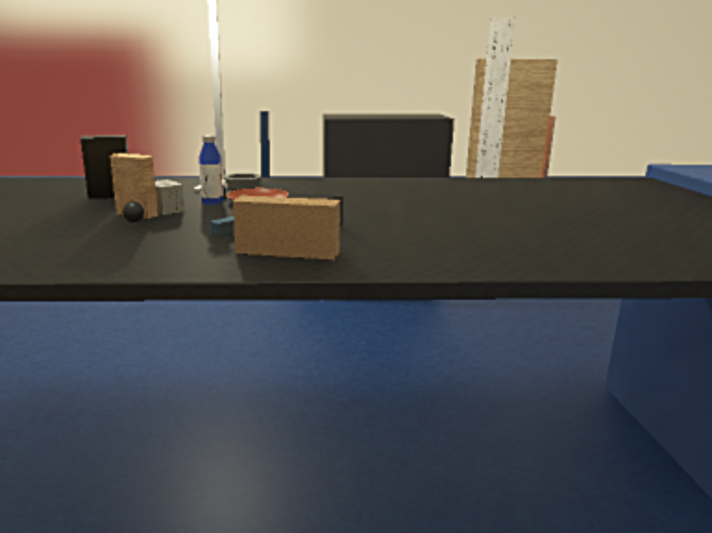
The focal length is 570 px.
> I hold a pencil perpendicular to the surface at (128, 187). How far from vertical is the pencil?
approximately 90 deg
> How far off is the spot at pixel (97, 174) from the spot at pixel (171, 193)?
approximately 25.6 cm
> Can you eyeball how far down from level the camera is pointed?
approximately 19 deg
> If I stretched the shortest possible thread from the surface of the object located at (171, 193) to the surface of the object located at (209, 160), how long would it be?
approximately 7.2 cm
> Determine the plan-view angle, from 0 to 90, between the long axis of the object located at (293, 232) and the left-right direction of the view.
approximately 7 deg
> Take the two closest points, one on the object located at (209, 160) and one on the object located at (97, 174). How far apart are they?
approximately 18.6 cm
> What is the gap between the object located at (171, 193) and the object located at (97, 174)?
approximately 14.5 cm
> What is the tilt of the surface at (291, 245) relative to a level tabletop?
approximately 90 deg
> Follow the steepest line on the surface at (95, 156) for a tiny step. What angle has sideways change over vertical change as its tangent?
approximately 0 deg
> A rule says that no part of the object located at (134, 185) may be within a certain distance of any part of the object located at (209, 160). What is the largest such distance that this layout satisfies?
approximately 13.7 cm
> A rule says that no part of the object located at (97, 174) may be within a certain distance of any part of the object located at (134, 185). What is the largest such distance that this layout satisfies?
approximately 14.9 cm
